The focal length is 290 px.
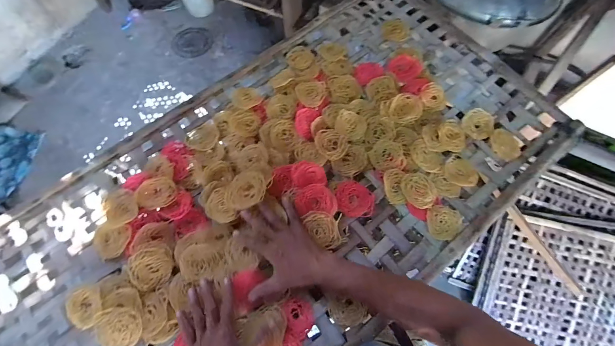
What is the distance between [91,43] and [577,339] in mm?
2777

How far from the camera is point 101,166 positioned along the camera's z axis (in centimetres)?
58.6

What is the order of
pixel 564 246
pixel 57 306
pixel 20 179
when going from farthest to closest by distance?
pixel 20 179 > pixel 564 246 > pixel 57 306

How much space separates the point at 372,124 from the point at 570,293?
103.4 centimetres

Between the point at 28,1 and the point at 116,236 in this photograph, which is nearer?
the point at 116,236

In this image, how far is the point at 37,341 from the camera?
0.469 m

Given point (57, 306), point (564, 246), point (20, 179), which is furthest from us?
point (20, 179)

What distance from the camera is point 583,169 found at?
3.509 ft

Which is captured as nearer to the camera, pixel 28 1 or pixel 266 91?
pixel 266 91

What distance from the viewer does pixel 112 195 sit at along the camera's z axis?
55.0cm

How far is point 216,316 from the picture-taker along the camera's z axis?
457mm

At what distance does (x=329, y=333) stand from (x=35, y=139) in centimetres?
189.0

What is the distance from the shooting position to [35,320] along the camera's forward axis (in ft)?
1.579

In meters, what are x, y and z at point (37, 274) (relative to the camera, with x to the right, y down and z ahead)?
(-0.474, 0.178, 0.505)

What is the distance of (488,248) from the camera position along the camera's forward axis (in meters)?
1.113

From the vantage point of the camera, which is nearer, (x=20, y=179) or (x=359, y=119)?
(x=359, y=119)

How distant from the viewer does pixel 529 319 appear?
105.5 cm

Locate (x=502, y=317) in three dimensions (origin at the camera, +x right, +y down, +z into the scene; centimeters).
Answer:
(73.1, 54.2, 107.7)

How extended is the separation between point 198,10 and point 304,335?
2.027 metres

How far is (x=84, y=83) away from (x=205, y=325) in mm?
1806

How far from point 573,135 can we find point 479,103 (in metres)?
0.177

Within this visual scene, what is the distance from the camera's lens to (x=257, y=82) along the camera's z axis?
666mm

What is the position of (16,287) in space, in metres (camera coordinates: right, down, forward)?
(-0.508, 0.199, 0.501)
